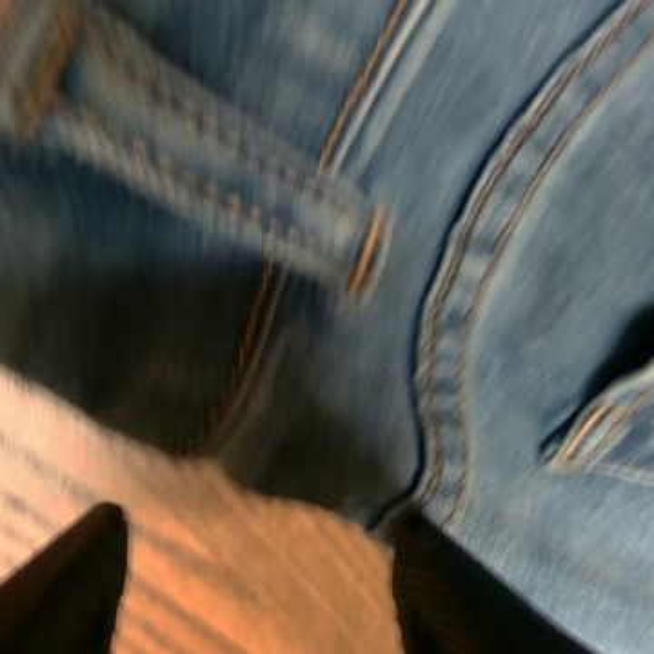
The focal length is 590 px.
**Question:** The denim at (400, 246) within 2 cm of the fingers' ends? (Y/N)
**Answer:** N

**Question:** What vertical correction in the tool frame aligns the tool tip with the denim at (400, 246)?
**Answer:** up: 4.2 cm

